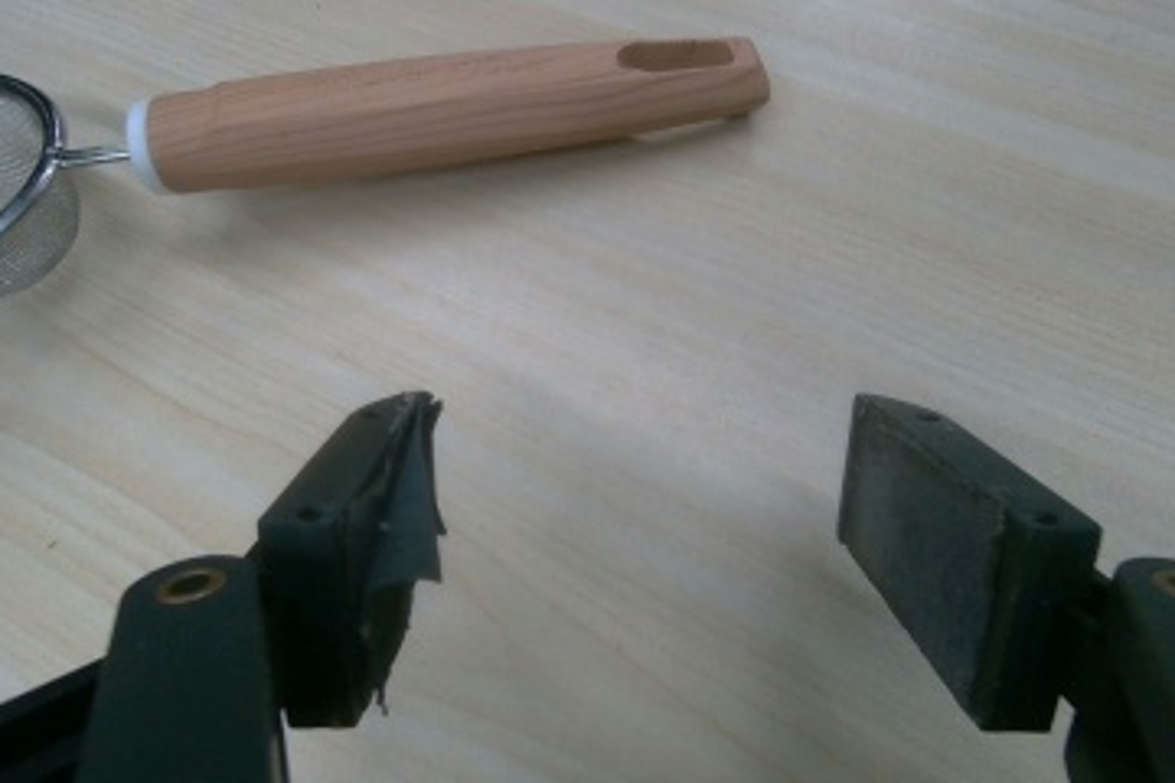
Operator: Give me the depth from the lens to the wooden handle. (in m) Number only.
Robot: 0.14
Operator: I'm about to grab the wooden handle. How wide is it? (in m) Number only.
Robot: 0.02
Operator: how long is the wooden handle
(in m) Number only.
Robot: 0.13
